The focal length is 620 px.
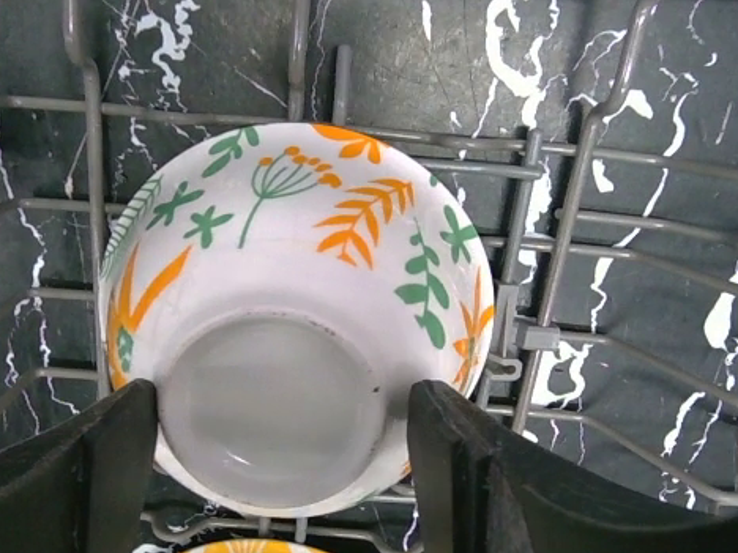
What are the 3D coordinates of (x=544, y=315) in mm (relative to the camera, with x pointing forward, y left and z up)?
(201, -55, -13)

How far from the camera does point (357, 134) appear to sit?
0.559 feet

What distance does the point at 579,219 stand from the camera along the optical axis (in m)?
0.196

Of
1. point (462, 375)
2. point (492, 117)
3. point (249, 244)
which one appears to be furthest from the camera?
point (492, 117)

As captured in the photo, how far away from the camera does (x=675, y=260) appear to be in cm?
20.2

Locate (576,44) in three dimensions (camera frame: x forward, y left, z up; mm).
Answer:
(181, -57, 64)

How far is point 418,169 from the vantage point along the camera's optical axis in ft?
0.567

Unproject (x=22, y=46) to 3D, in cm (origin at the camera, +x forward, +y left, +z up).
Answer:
(17.2, 9.8, 6.5)

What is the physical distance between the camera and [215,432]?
0.140 meters

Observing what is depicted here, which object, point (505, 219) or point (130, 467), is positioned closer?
point (130, 467)

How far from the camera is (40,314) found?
0.647ft

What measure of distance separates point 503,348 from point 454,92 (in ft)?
0.260

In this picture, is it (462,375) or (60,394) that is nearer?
(462,375)

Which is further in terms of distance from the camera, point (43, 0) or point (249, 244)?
point (43, 0)

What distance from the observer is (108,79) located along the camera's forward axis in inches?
6.94

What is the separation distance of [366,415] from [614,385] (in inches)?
4.43

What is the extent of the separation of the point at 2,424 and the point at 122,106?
0.123 meters

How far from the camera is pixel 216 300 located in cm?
13.6

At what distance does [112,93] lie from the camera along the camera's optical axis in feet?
0.582

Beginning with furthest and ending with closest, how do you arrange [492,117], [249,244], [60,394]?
1. [60,394]
2. [492,117]
3. [249,244]

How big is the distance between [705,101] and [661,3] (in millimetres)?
31

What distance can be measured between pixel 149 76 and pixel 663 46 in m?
0.144
